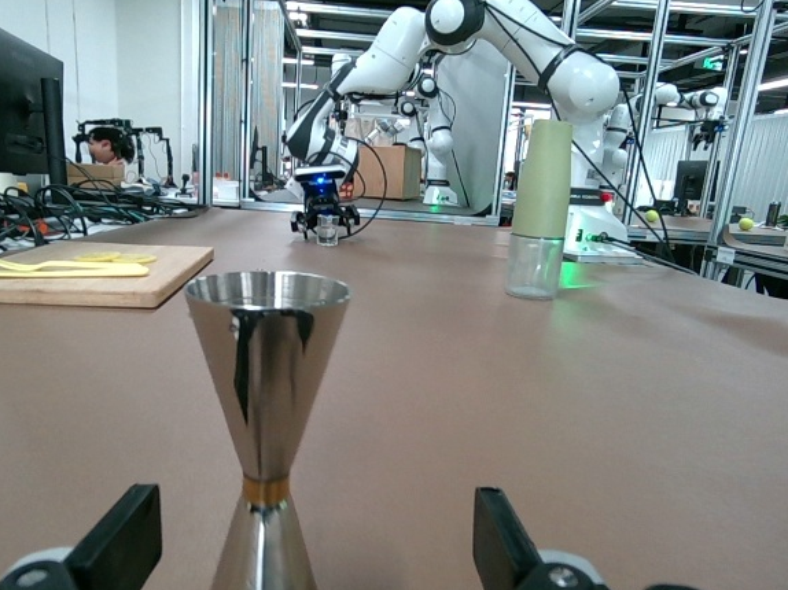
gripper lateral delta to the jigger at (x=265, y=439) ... Left 1.4 centimetres
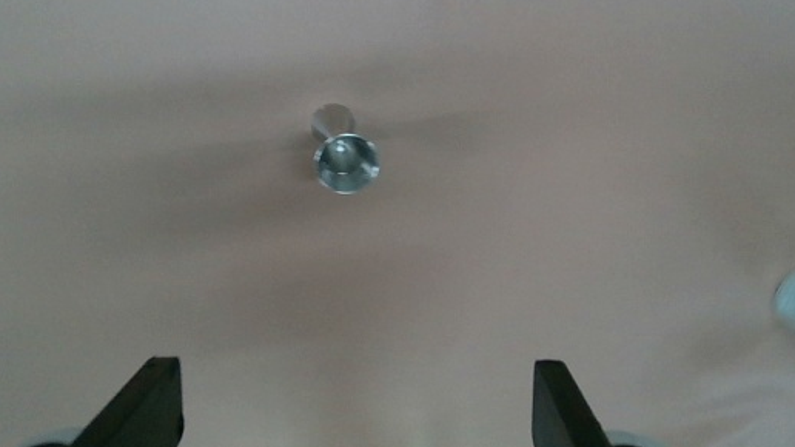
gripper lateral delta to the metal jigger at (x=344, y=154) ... Left 3.2 centimetres
